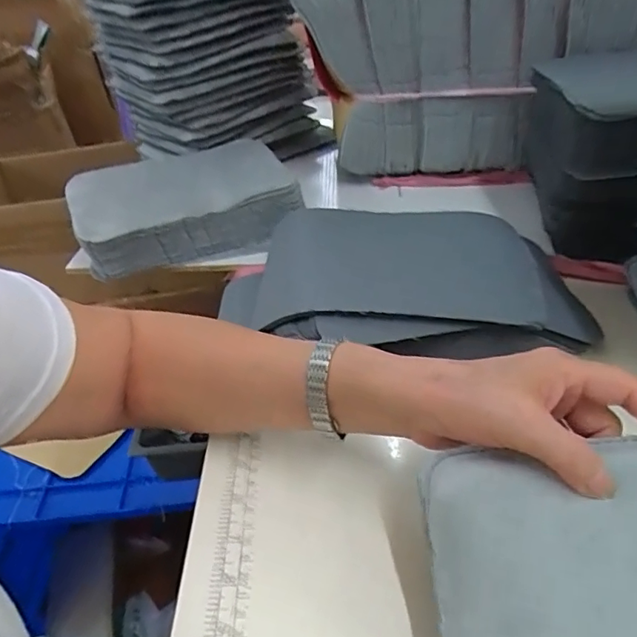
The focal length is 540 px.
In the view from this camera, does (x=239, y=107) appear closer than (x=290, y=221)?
No

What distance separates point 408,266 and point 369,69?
223 mm

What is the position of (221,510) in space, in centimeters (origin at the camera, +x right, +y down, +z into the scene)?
(-6.0, 11.9, 33.6)

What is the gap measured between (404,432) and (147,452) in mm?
236

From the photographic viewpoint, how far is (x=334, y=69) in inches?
23.68

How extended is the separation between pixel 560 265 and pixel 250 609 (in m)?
0.409

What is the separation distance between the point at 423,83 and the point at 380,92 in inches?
1.87

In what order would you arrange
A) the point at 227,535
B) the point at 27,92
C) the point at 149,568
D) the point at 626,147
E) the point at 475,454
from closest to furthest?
the point at 475,454 → the point at 227,535 → the point at 626,147 → the point at 149,568 → the point at 27,92

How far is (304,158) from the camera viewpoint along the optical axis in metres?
0.770

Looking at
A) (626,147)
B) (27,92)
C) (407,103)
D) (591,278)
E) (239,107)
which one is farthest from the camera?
(27,92)

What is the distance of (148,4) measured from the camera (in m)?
0.560

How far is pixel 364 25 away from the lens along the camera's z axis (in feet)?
1.848

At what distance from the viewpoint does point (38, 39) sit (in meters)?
1.790

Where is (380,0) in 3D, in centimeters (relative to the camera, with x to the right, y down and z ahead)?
(6.2, -31.8, 54.2)

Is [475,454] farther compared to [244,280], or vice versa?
[244,280]

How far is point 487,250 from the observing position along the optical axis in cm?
53.5

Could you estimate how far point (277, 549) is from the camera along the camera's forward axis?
0.311 metres

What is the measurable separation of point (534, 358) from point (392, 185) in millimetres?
444

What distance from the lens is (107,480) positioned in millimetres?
690

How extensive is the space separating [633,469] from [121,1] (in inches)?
24.35

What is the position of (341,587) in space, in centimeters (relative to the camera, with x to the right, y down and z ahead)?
(1.2, 14.5, 29.2)

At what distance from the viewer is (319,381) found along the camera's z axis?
0.999ft

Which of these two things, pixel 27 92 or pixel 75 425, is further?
pixel 27 92
